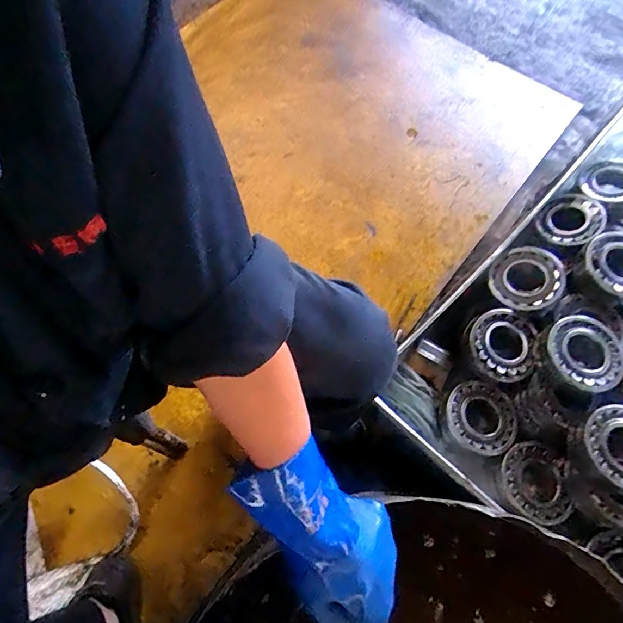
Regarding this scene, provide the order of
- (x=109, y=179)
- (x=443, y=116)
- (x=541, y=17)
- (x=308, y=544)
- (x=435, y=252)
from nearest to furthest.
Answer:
(x=109, y=179), (x=308, y=544), (x=435, y=252), (x=443, y=116), (x=541, y=17)

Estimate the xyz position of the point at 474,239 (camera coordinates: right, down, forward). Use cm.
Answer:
(35.4, -15.7, 94.1)

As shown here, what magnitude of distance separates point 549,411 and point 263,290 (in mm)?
571

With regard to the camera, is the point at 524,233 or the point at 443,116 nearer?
the point at 524,233

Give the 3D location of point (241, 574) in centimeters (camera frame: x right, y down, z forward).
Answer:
(-7.7, 29.1, 47.3)

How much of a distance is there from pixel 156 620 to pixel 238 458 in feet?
0.889

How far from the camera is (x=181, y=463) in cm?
78.5

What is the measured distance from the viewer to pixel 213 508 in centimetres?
75.5

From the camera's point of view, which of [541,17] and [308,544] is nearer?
[308,544]

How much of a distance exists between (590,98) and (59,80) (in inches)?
55.14

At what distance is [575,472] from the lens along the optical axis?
0.635 metres

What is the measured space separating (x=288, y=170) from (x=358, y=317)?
2.563 ft

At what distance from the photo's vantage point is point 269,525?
14.32 inches

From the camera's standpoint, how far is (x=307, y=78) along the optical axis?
46.37 inches

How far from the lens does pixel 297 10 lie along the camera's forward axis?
1423 mm

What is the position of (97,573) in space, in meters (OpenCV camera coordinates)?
(-0.351, 0.428, 0.693)

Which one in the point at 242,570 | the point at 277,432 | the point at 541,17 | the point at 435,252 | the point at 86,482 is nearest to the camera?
the point at 277,432

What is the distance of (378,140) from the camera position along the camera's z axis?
3.599ft

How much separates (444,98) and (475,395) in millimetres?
809

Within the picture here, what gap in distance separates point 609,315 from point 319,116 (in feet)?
2.788

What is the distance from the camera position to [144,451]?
30.91 inches

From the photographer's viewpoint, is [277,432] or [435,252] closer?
[277,432]

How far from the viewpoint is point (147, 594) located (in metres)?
0.695
